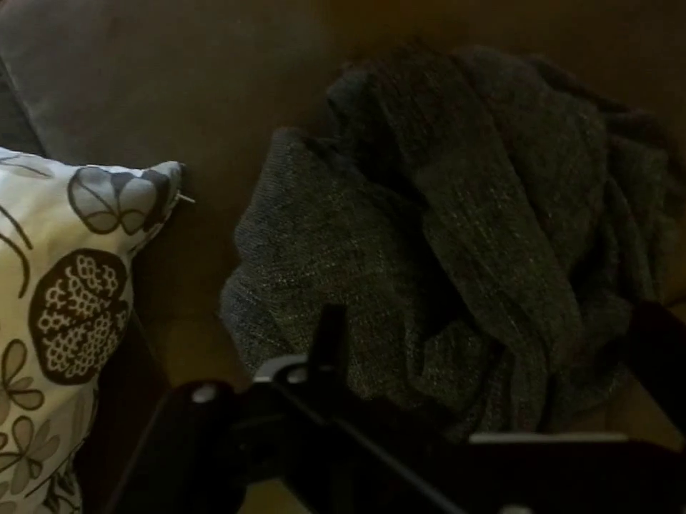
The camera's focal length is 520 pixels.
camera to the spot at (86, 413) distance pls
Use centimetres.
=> about 45.0 centimetres
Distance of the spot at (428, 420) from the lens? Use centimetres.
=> about 47.0 centimetres
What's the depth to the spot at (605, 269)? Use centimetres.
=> about 49.4 centimetres
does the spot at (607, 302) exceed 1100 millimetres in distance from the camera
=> no
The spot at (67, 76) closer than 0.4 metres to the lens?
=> no
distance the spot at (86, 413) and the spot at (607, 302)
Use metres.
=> about 0.483 metres
